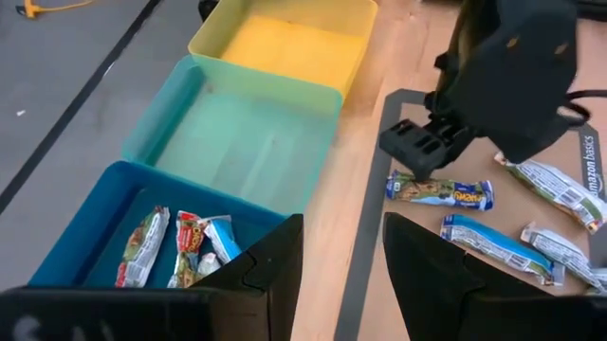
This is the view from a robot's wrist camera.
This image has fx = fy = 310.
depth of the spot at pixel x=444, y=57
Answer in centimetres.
Its depth is about 27.8 centimetres.
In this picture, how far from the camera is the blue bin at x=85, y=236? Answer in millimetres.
About 379 millimetres from the camera.
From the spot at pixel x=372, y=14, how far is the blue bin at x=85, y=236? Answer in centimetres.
51.3 centimetres or so.
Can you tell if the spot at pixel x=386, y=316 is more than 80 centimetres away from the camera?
no
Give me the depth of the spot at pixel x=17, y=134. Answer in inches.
Maybe 63.2 inches.
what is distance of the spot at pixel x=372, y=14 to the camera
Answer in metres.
Close to 0.483 metres.
